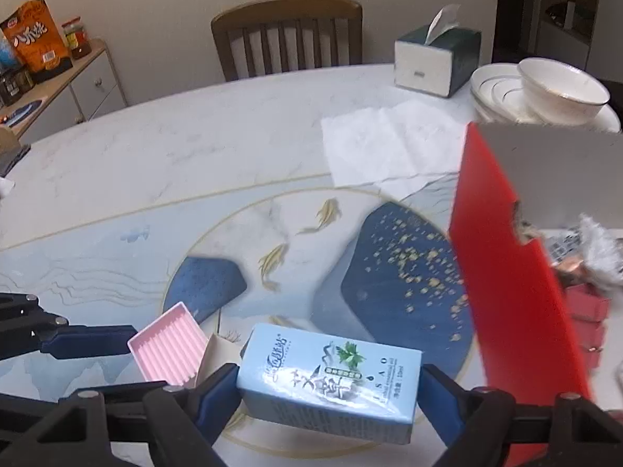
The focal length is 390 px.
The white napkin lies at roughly 40.7 cm from the camera.
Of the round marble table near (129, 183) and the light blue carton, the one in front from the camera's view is the light blue carton.
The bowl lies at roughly 32.8 cm from the camera.
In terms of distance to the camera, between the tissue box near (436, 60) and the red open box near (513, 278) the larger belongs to the tissue box.
